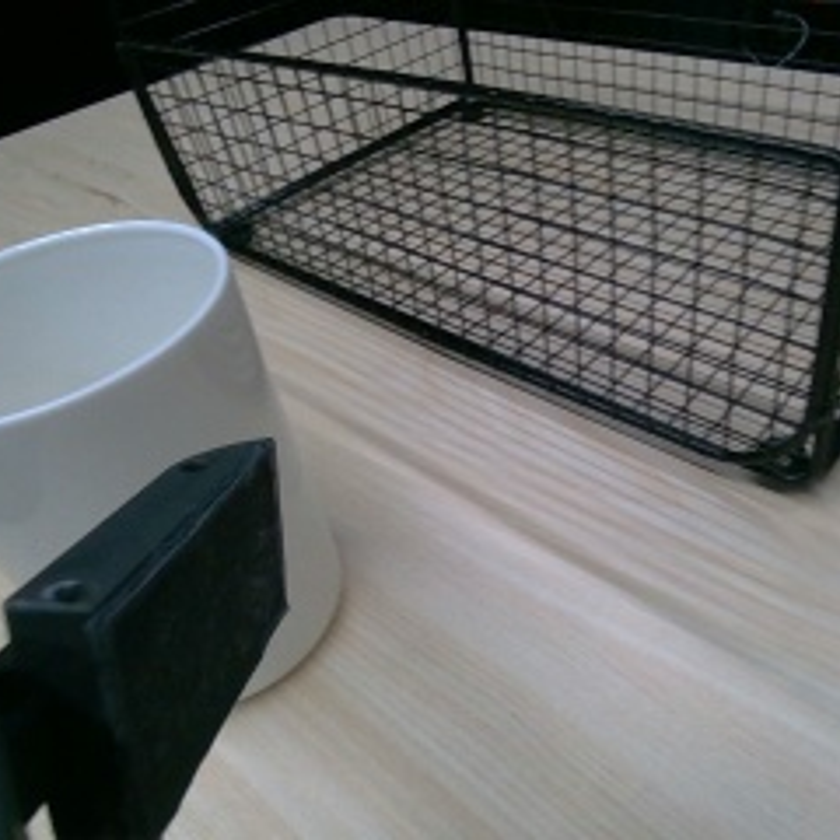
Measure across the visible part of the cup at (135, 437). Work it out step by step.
Physical size: about 6.9 cm
Edges: (7, 574), (247, 319)
Size in pixels = sqrt((247 - 7)^2 + (574 - 319)^2) = 350 px
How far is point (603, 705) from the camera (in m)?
0.184
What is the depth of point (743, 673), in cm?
18.6
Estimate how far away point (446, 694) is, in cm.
19.0
